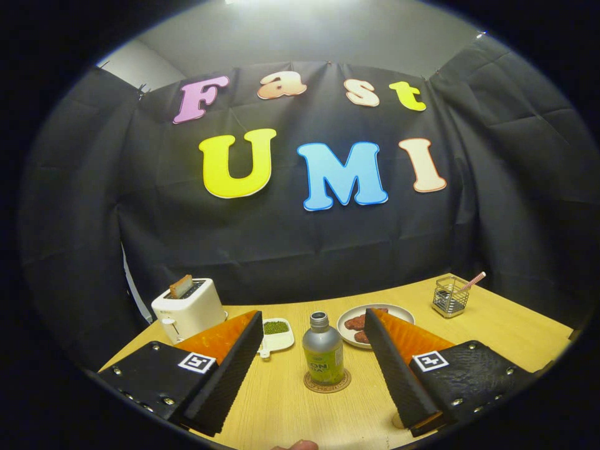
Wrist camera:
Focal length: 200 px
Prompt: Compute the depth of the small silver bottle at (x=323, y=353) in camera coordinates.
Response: The small silver bottle at (x=323, y=353) sits about 200 mm away.

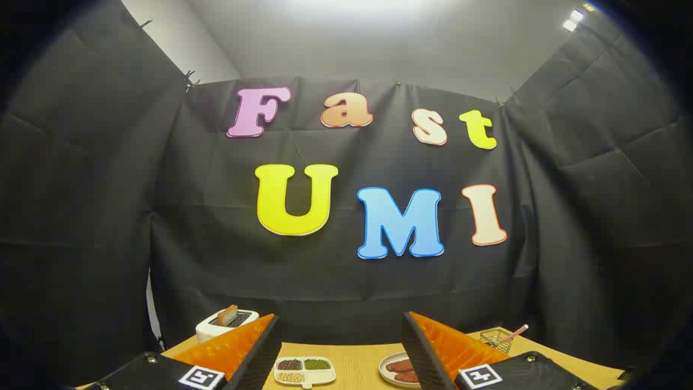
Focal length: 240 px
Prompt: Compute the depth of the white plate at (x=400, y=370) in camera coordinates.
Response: The white plate at (x=400, y=370) sits about 441 mm away.

